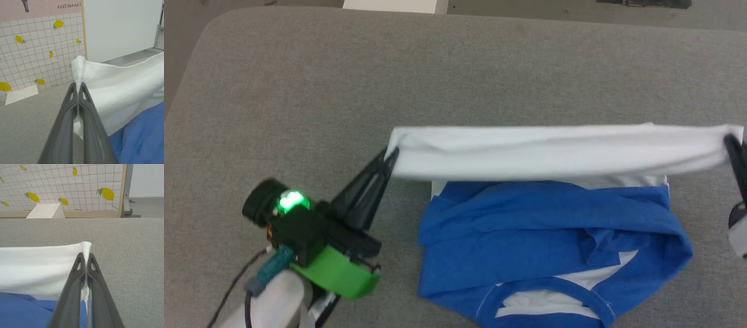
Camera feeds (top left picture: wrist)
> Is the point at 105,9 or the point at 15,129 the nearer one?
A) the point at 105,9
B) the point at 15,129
B
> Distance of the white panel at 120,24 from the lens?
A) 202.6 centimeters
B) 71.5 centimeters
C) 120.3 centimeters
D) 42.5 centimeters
C
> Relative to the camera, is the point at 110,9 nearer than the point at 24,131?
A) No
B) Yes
A
